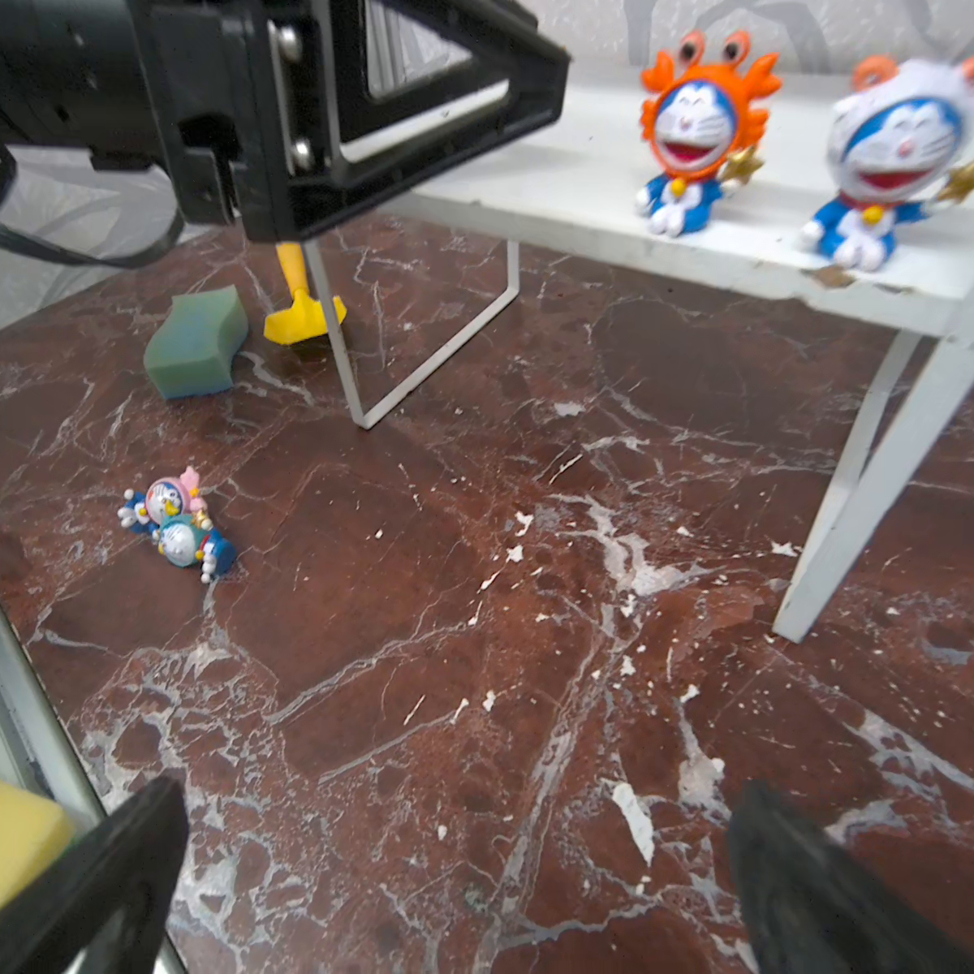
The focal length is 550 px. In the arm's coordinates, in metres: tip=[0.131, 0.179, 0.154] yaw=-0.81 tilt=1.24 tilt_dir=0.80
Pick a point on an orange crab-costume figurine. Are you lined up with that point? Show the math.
Orange crab-costume figurine: at (704, 127)
Where the gripper would land if it went straight down: (500, 940)
Gap right in the image ≈ 0.087 m
Gap up in the image ≈ 0.158 m
Image right, in the arm's axes = (cos(yaw), sin(yaw)) = (cos(-0.81), sin(-0.81)) = (0.689, -0.724)
Image up, in the arm's axes = (-sin(yaw), cos(yaw)) = (0.724, 0.689)
Move = gap right × image right + gap up × image up = 0.087 × (0.689, -0.724) + 0.158 × (0.724, 0.689) = (0.174, 0.046) m
Goal = tip + move = (0.131, 0.179) + (0.174, 0.046) = (0.305, 0.225) m
Length of the move = √(0.174² + 0.046²) = 0.180 m
Lined up (within 0.02 m)? 0.180 ≥ 0.02, so no
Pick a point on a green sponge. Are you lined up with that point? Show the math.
Green sponge: at (196, 342)
Where the gripper would land if it went straight down: (500, 940)
Gap right in the image ≈ -0.214 m
Gap up in the image ≈ 0.361 m
Image right, in the arm's axes = (cos(yaw), sin(yaw)) = (cos(-0.81), sin(-0.81)) = (0.689, -0.724)
Image up, in the arm's axes = (-sin(yaw), cos(yaw)) = (0.724, 0.689)
Move = gap right × image right + gap up × image up = -0.214 × (0.689, -0.724) + 0.361 × (0.724, 0.689) = (0.114, 0.404) m
Goal = tip + move = (0.131, 0.179) + (0.114, 0.404) = (0.245, 0.583) m
Length of the move = √(0.114² + 0.404²) = 0.420 m
Lined up (within 0.02 m)? 0.420 ≥ 0.02, so no
